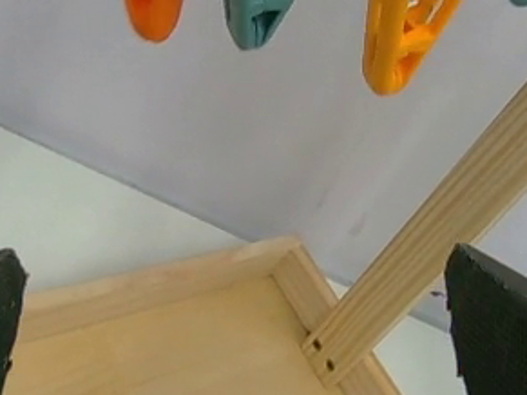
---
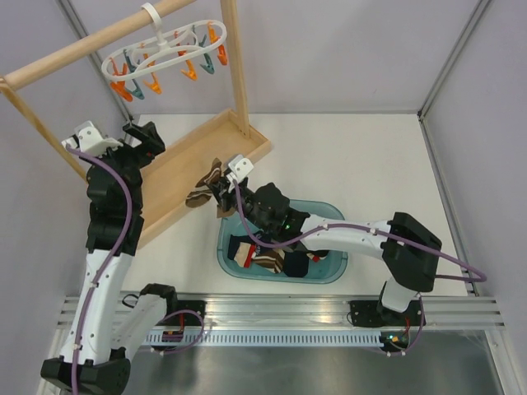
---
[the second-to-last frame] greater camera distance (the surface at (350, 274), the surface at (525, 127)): The surface at (350, 274).
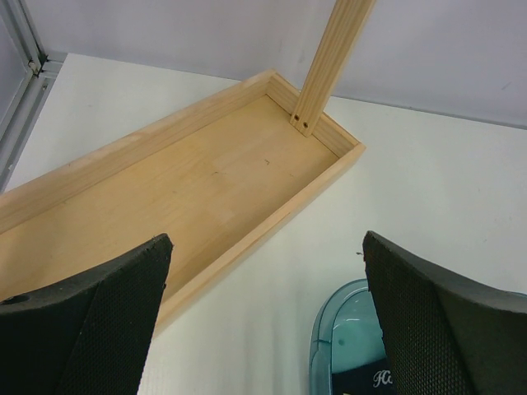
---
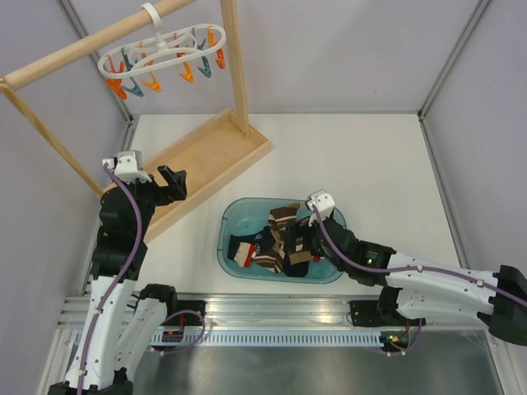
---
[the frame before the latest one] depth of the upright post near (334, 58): 18.5 inches.
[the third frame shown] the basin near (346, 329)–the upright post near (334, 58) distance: 15.2 inches.
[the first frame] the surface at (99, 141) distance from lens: 28.2 inches.
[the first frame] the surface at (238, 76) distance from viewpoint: 25.5 inches.
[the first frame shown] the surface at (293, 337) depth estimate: 26.8 inches.
